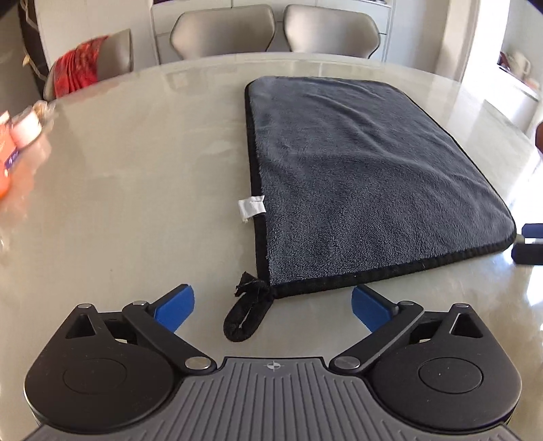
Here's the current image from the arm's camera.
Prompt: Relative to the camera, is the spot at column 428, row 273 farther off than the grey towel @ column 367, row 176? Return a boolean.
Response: False

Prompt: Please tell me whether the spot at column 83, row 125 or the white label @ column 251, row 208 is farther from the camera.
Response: The spot at column 83, row 125.

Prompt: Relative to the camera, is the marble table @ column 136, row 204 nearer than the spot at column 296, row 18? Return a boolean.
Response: True

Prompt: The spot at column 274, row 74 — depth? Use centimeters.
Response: I'd say 40.7 cm.

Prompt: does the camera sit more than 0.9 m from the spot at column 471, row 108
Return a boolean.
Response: False

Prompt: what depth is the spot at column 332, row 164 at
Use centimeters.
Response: The spot at column 332, row 164 sits about 22.6 cm away.

